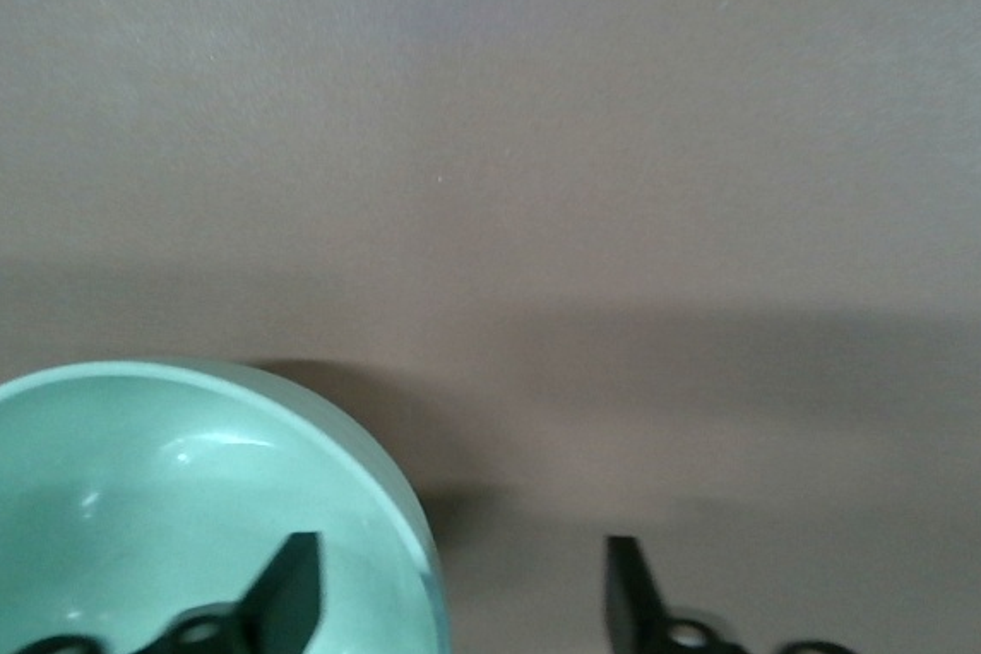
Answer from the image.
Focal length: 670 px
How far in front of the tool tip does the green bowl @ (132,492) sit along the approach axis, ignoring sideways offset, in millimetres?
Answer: 29
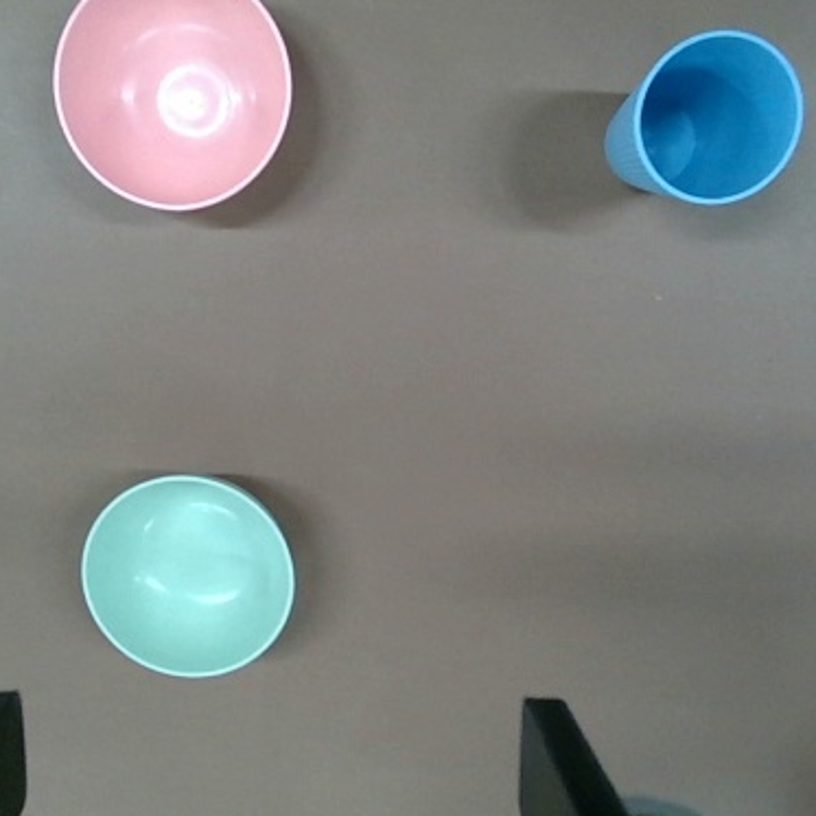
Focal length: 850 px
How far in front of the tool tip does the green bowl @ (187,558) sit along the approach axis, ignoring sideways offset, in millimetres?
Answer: 409
